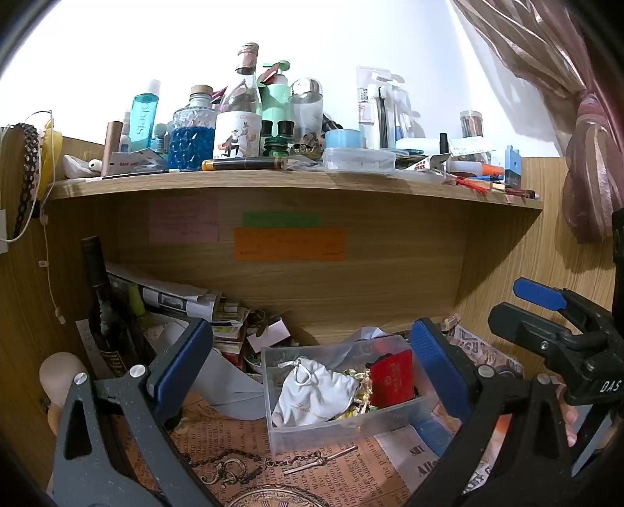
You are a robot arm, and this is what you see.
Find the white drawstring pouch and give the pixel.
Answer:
(316, 392)
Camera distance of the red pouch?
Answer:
~0.287 m
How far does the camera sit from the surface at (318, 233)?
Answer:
~0.443 m
